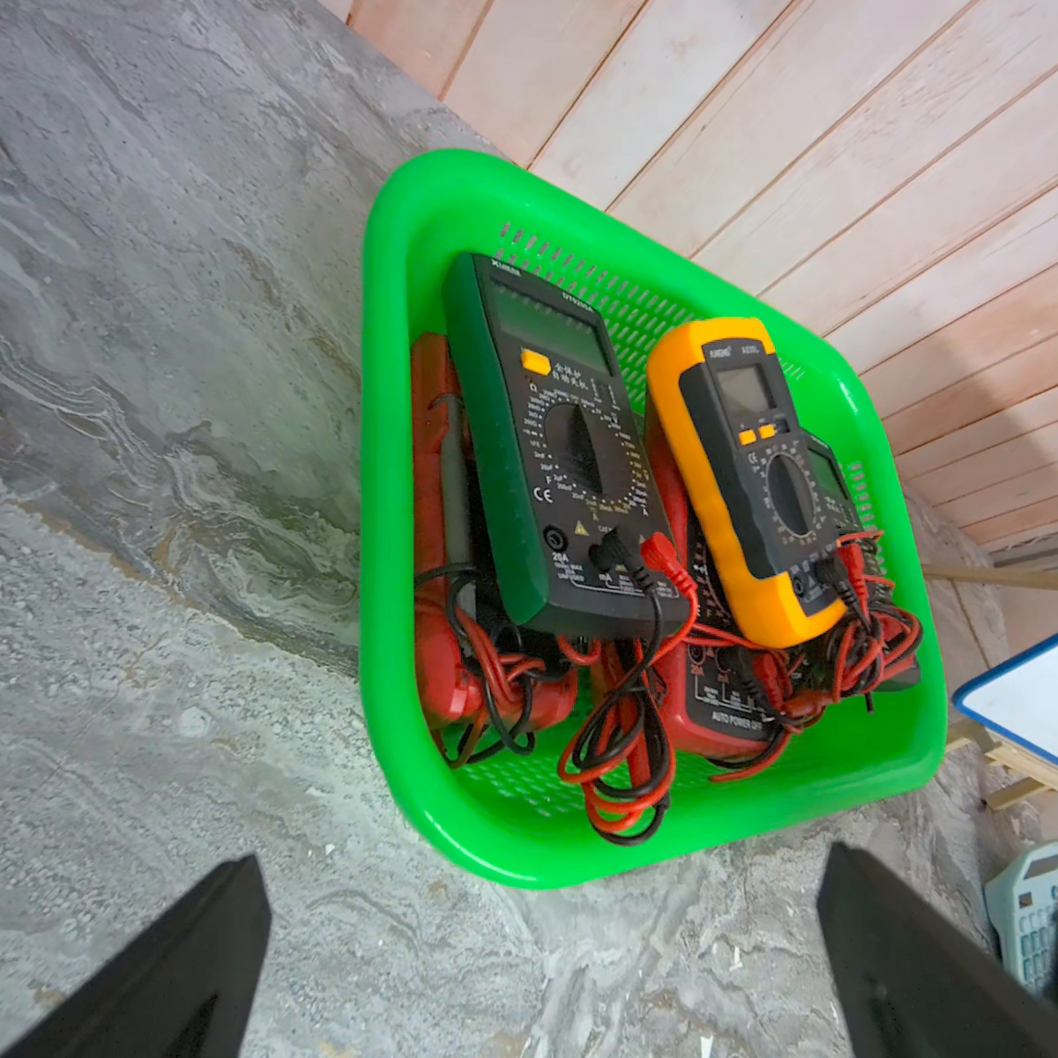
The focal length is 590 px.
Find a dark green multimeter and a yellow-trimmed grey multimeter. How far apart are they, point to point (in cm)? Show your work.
Dark green multimeter: pixel (555, 435), depth: about 23.3 cm
Yellow-trimmed grey multimeter: pixel (719, 394), depth: about 25.0 cm
Difference across the image: about 7.3 cm
Depth difference = 25.0 - 23.3 = 1.7 cm
Distance = sqrt(difference across the image^2 + depth difference^2) = sqrt(7.3^2 + 1.7^2) = 7.5 cm
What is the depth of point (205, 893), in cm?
7.9
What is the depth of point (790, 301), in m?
0.500
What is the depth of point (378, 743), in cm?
16.7
